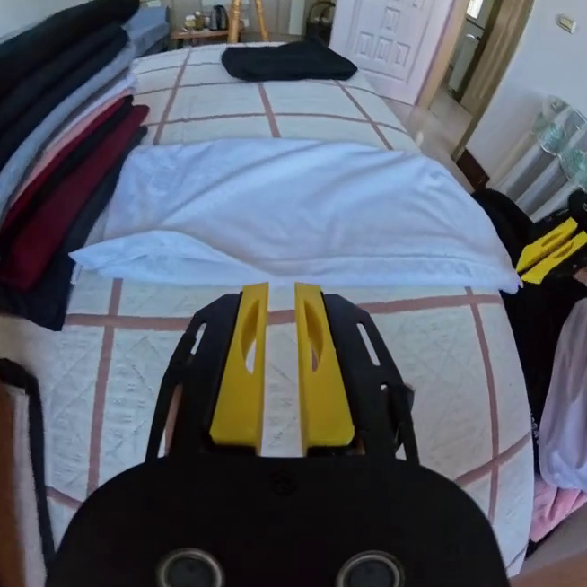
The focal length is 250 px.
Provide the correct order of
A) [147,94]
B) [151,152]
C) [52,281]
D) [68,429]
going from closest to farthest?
[68,429], [52,281], [151,152], [147,94]

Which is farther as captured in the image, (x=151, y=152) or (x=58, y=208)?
(x=151, y=152)

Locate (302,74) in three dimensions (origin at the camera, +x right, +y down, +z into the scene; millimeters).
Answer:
(33, -526, 470)

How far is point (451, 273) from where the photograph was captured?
279 mm

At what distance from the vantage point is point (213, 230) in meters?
0.269

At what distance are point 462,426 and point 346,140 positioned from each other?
442mm

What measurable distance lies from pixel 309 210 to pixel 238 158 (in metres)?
0.134

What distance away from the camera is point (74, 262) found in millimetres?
218

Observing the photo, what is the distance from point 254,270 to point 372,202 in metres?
0.184

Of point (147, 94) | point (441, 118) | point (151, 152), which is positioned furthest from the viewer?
point (441, 118)

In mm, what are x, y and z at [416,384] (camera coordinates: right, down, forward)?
(121, 88, 221)

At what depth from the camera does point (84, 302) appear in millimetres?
218

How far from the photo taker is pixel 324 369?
80mm

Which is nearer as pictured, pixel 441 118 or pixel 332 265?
pixel 332 265

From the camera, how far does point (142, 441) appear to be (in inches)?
6.80

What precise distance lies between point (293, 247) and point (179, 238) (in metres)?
0.121

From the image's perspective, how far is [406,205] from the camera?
0.315 metres

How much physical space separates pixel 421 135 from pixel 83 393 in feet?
7.802

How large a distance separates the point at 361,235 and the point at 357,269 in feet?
0.159

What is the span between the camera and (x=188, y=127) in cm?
36.0

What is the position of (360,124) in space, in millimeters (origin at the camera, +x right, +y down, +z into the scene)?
(136, -327, 416)

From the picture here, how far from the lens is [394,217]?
303mm

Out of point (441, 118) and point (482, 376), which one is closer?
point (482, 376)
